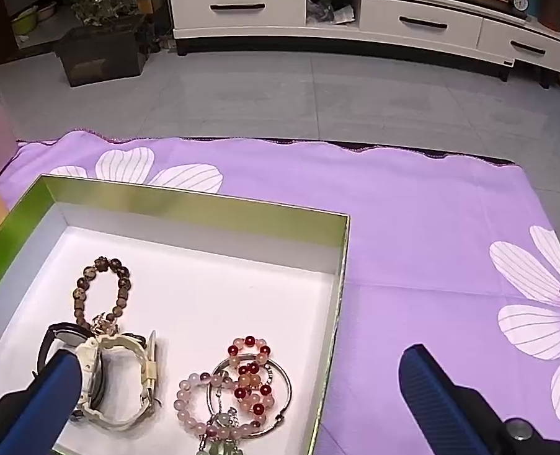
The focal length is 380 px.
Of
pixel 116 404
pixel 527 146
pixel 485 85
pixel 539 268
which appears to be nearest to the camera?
pixel 116 404

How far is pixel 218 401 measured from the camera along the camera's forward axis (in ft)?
0.807

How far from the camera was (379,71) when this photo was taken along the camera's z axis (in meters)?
1.585

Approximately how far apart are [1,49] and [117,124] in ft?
5.435

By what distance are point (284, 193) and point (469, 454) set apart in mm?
338

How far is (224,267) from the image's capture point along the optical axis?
1.062ft

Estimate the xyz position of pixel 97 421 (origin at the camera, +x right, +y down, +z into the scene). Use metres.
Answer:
(-0.121, 0.131, 0.212)

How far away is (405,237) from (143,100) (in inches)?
52.56

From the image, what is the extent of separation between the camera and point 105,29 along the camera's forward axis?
143.5cm

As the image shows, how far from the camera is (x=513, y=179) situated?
0.424 m

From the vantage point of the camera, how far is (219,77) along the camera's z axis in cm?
151.1

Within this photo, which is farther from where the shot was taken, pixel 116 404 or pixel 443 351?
pixel 443 351

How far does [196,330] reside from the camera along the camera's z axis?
0.284m

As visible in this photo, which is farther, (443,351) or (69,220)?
(69,220)

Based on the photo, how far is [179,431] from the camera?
0.753ft

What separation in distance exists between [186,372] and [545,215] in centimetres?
43.0

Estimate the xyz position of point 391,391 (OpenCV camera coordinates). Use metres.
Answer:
(0.085, 0.119, 0.255)

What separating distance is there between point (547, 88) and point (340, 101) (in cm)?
140.8

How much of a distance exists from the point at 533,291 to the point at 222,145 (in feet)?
1.240

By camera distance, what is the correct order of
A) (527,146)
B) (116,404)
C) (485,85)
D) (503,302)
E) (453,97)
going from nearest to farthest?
(116,404) < (503,302) < (527,146) < (453,97) < (485,85)

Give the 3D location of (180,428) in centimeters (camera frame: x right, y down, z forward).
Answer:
(-6.7, 13.9, 23.1)

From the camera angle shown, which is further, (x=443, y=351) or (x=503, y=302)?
(x=503, y=302)

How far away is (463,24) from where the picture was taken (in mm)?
1453
